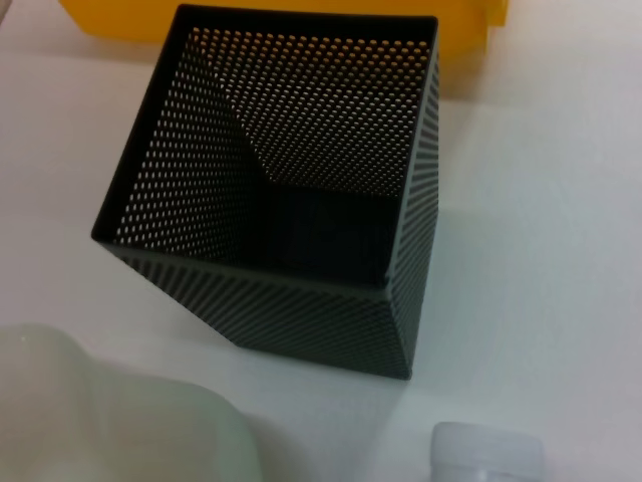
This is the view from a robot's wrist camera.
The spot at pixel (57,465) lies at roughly 223 millimeters from the camera.
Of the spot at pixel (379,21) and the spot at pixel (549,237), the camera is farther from the spot at pixel (549,237).
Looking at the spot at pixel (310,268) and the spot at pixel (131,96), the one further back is the spot at pixel (131,96).
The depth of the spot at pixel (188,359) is 243 millimeters.
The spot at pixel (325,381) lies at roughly 229 millimeters from the camera.
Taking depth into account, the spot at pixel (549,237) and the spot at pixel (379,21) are 118 millimeters apart.
